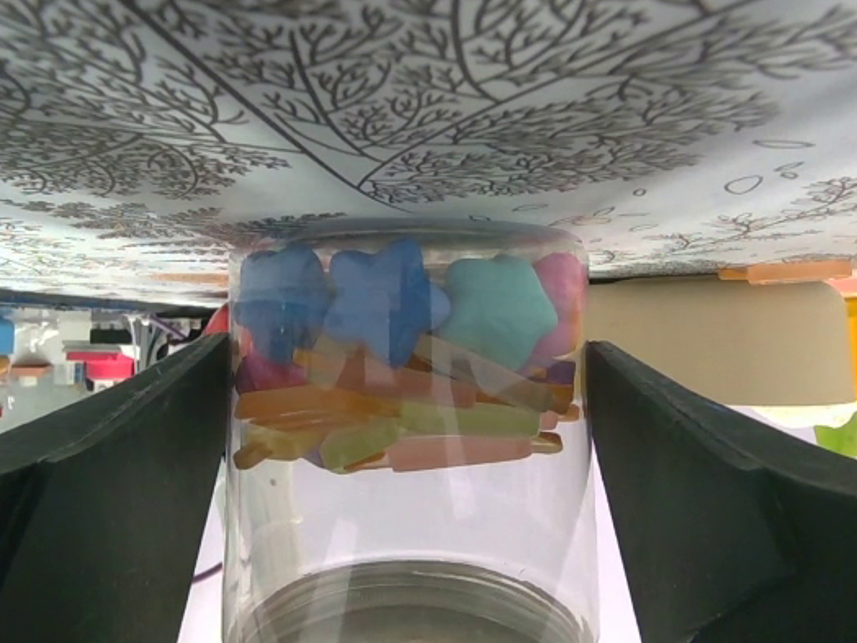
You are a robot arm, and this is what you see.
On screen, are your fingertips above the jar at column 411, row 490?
Yes.
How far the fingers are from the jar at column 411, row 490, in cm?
The fingertips are 4.3 cm from the jar at column 411, row 490.
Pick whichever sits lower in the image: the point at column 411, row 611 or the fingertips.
In the image, the point at column 411, row 611 appears lower than the fingertips.
